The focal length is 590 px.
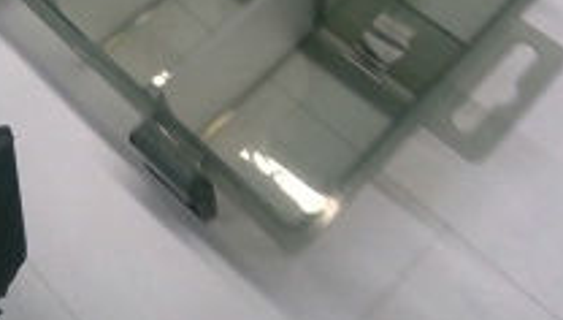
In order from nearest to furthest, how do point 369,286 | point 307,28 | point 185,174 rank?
point 185,174 < point 369,286 < point 307,28

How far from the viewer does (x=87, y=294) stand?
0.557 feet

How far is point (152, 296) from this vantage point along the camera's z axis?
0.169m

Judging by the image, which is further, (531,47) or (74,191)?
(74,191)

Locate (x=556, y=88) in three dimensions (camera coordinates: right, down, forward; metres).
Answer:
(0.087, -0.023, 0.190)

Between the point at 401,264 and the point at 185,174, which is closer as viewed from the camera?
the point at 185,174

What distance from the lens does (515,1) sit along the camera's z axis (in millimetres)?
153

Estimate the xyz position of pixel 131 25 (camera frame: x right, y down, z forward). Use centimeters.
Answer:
(-5.2, -4.6, 19.7)

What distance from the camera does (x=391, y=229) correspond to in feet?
0.574

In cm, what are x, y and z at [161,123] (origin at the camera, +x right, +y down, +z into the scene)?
(-3.0, -0.9, 14.5)

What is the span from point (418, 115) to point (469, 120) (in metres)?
0.014

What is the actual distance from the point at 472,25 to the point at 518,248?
7.4 cm

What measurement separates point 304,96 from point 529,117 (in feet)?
0.230

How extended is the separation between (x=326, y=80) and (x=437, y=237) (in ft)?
0.193

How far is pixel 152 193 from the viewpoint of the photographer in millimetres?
180

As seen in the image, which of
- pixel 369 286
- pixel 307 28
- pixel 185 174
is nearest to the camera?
pixel 185 174

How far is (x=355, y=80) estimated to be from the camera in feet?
0.621

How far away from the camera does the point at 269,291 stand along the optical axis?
6.68 inches

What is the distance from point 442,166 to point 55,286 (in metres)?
0.120

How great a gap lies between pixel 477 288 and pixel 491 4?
95 millimetres

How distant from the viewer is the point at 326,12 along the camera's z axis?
0.185 m

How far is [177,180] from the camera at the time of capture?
152 millimetres

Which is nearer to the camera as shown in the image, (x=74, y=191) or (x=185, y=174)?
(x=185, y=174)
